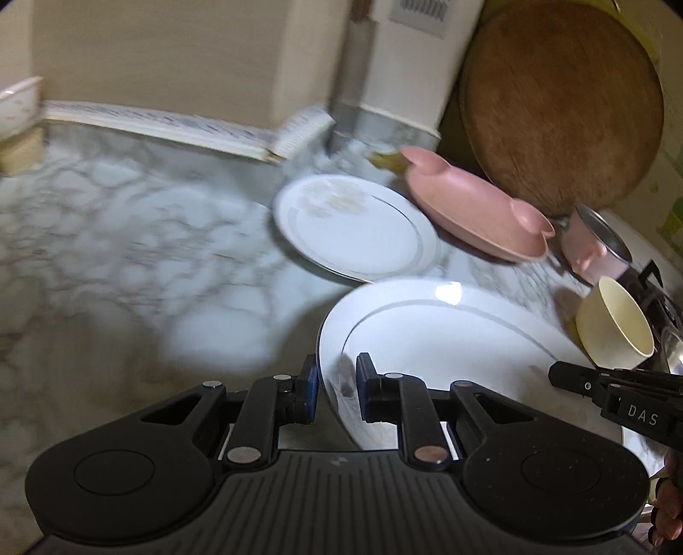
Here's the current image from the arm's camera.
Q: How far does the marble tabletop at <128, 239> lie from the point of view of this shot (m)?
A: Somewhere near 0.239 meters.
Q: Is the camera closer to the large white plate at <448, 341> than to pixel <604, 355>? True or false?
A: True.
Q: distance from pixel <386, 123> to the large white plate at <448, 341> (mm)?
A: That's roughly 376 millimeters.
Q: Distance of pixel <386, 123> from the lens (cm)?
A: It's 44.6 centimeters away.
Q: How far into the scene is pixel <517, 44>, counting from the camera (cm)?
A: It's 28.9 centimeters away.
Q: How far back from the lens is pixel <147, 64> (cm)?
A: Close to 22.8 centimeters.
